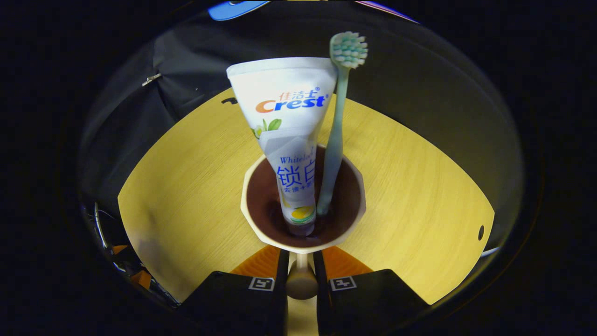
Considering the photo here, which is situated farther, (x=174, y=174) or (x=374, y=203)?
(x=174, y=174)

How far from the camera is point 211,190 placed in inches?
10.49

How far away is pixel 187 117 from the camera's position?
1.351 ft

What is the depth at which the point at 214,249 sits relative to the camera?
0.682 feet

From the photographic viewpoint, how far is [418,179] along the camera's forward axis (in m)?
0.247

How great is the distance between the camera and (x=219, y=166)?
0.292m

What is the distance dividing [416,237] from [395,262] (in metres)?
0.067

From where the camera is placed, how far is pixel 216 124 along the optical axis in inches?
14.36

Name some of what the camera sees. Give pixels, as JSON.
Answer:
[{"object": "toothbrush", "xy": [336, 126]}, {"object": "toothpaste", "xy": [286, 135]}]

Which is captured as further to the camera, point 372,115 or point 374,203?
point 372,115

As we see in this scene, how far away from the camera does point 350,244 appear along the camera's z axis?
206mm

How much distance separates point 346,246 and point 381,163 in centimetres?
19.2

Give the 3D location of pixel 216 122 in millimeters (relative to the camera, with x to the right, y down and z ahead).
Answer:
(-240, -162, 368)

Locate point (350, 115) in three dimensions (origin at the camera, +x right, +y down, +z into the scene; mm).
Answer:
(128, -161, 341)

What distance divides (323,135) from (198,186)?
0.987 ft

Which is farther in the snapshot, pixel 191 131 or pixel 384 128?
pixel 191 131

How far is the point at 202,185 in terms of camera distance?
0.892 feet
